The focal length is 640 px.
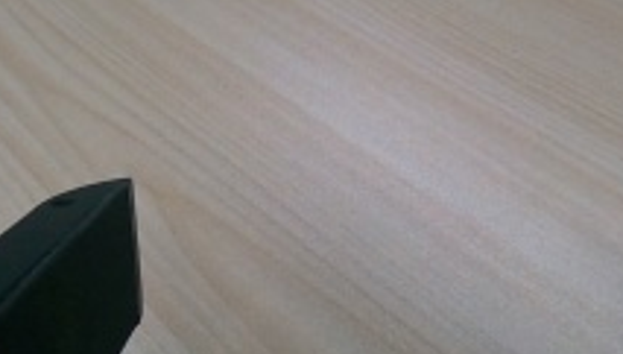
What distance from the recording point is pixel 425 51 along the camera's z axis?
0.545ft

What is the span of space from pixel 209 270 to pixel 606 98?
10.4 centimetres

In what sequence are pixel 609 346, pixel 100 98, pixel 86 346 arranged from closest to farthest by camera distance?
pixel 86 346 → pixel 609 346 → pixel 100 98

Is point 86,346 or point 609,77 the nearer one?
point 86,346

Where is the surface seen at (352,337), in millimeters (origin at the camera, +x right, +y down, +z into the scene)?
(8, 31, 124)

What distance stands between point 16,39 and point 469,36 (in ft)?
0.412

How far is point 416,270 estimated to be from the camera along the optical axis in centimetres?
13.1

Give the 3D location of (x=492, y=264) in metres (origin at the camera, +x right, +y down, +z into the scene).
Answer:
(0.038, 0.018, 0.130)

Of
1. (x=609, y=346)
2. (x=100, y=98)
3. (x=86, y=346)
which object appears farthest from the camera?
(x=100, y=98)

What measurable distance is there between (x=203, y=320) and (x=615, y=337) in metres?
0.080

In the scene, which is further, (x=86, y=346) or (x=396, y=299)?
(x=396, y=299)

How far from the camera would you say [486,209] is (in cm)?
13.8

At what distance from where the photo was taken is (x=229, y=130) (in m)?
0.156

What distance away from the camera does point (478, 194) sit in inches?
5.52

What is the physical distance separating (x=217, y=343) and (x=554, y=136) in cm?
8.9

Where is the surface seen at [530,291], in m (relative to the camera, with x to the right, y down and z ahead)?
(0.044, 0.023, 0.126)

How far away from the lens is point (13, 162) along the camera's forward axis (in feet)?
0.513

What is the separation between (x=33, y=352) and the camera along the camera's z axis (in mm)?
67

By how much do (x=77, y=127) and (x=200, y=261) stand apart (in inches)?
2.04

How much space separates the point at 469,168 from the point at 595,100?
0.039m

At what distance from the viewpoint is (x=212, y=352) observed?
0.411ft

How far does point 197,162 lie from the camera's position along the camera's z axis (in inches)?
5.97
